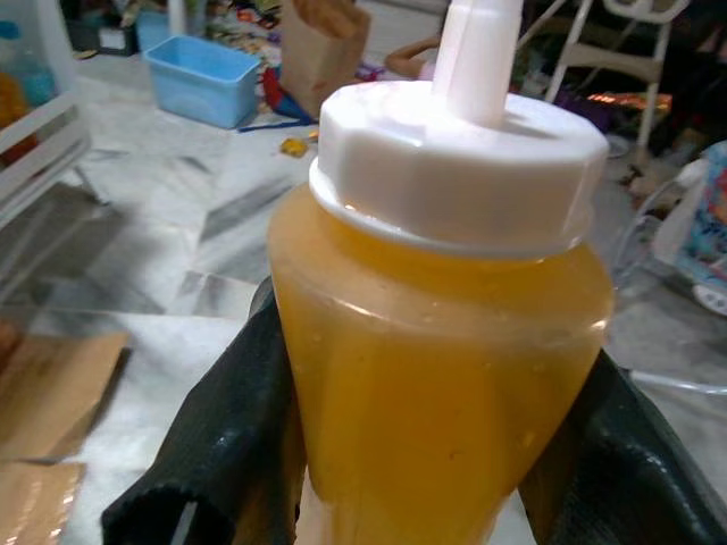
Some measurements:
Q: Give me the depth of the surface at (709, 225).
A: I'd estimate 1.305 m.
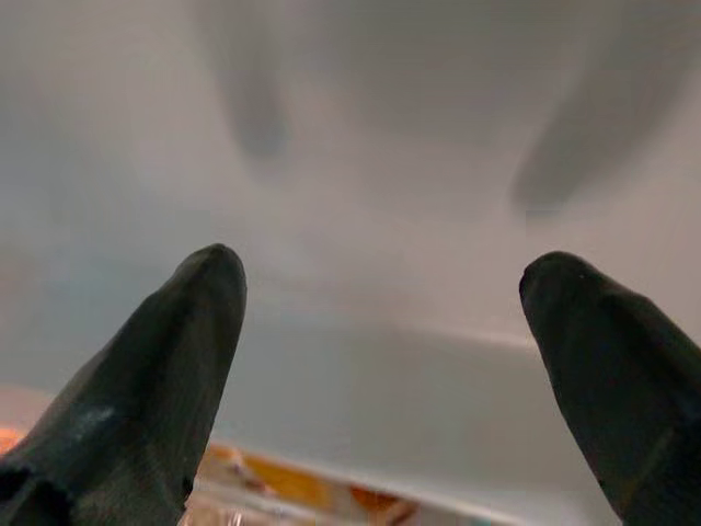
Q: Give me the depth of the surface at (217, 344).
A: I'd estimate 0.080 m.
